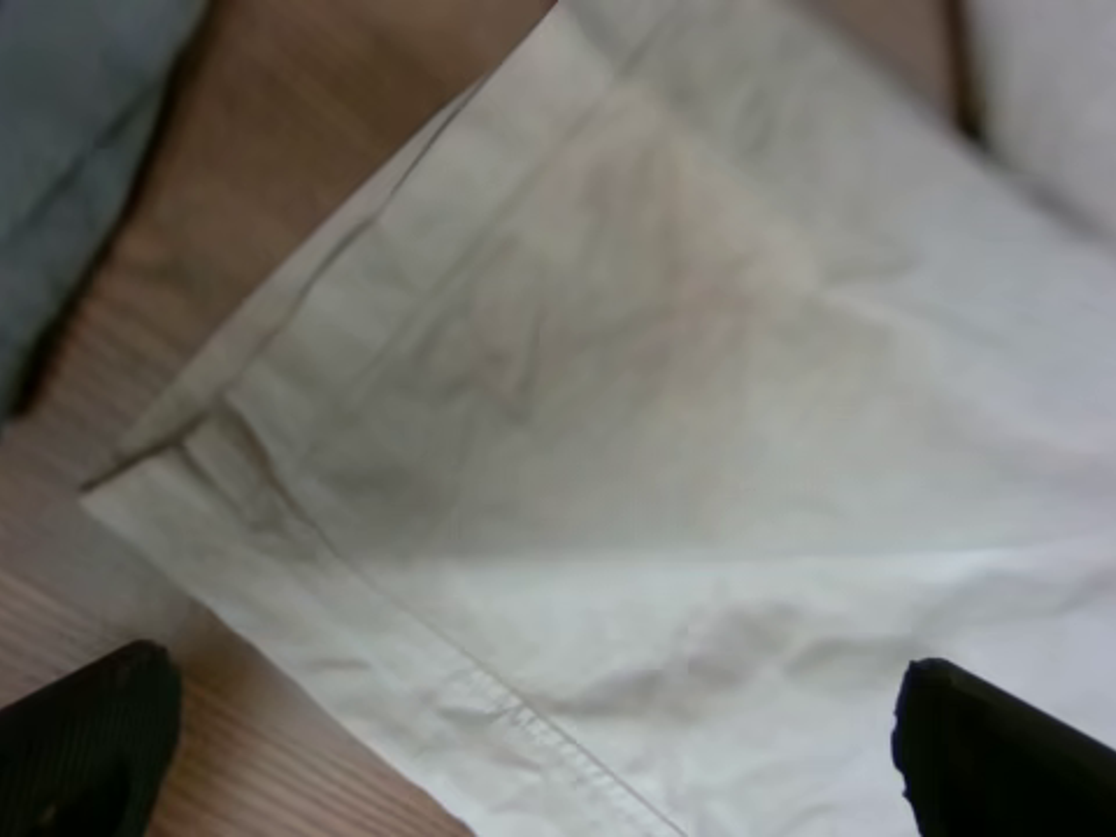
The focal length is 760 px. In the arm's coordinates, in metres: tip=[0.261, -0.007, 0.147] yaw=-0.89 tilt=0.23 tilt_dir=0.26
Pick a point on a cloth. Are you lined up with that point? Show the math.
Cloth: pixel (691, 421)
Where the gripper would land: (493, 408)
Error right in the image ≈ 0.066 m
Error up in the image ≈ -0.006 m
Image right, in the arm's axes = (cos(yaw), sin(yaw)) = (cos(-0.89), sin(-0.89)) = (0.629, -0.777)
Image up, in the arm's axes = (-sin(yaw), cos(yaw)) = (0.777, 0.629)
Move = error right × image right + error up × image up = 0.066 × (0.629, -0.777) + (-0.006) × (0.777, 0.629) = (0.037, -0.055) m
Target = tip + move = (0.261, -0.007) + (0.037, -0.055) = (0.298, -0.062) m
Length of the move = √(0.037² + (-0.055)²) = 0.066 m
Lined up (within 0.02 m)? 0.066 ≥ 0.02, so no
